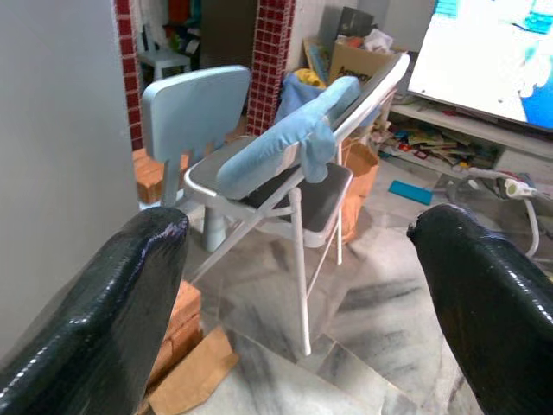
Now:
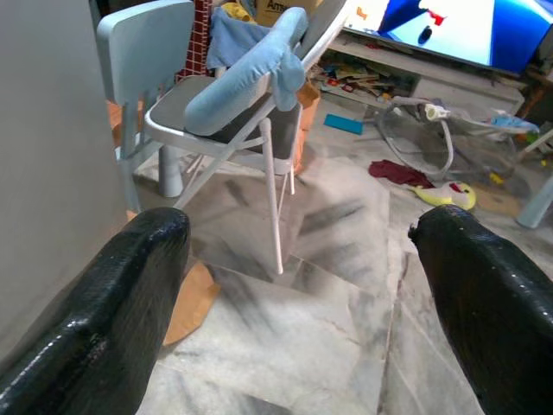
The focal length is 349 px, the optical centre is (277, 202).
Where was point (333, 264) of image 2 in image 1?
[372, 353]
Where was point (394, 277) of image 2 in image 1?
[447, 384]
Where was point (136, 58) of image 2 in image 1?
[180, 120]
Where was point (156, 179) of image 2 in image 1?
[201, 232]
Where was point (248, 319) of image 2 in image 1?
[260, 403]
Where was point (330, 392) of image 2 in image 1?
out of view
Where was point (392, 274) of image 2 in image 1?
[445, 380]
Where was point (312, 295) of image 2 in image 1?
[339, 388]
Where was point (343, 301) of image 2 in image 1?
[376, 403]
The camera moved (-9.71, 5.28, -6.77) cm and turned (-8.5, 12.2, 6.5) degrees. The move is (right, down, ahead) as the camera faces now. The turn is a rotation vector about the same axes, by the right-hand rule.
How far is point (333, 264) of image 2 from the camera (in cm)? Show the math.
Same point in image 1: (372, 353)
Lens distortion: small
With the camera's turn undone = (372, 353) rotated by (8.5, -12.2, -6.5) degrees = (305, 284)
Disparity in x = 305 - 333 = -28 px
Pixels from centre = 305 - 277 = 28 px
Depth = (focal length * move right - pixels from centre * move ahead) / disparity = (349 * (-9.71) - 28 * (-6.77)) / (-28) = (-3388.79 - (-189.56)) / (-28) = -3199.23 / (-28) = 114.3 cm
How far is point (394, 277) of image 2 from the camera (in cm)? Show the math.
Same point in image 1: (447, 384)
Lens distortion: small
With the camera's turn undone = (447, 384) rotated by (8.5, -12.2, -6.5) degrees = (370, 298)
Disparity in x = 370 - 394 = -24 px
Pixels from centre = 370 - 277 = 93 px
Depth = (focal length * move right - pixels from centre * move ahead) / disparity = (349 * (-9.71) - 93 * (-6.77)) / (-24) = (-3388.79 - (-629.61)) / (-24) = -2759.18 / (-24) = 115.0 cm
